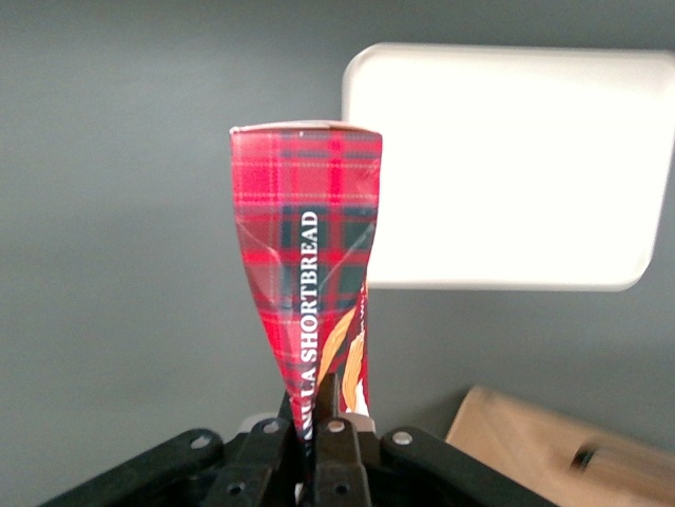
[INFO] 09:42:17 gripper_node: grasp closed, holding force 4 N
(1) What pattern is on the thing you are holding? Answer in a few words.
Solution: A red and dark tartan check
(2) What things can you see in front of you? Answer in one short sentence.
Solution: A shortbread carton held in a black gripper, a white tray and part of a wooden object on a grey surface.
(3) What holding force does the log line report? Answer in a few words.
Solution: 4 N
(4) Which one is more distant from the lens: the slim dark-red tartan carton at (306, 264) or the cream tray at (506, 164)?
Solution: the cream tray
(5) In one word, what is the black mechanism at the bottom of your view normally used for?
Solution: Gripping
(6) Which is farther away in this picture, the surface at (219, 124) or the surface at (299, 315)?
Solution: the surface at (219, 124)
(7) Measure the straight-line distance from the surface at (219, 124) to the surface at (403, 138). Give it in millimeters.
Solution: 207 millimetres
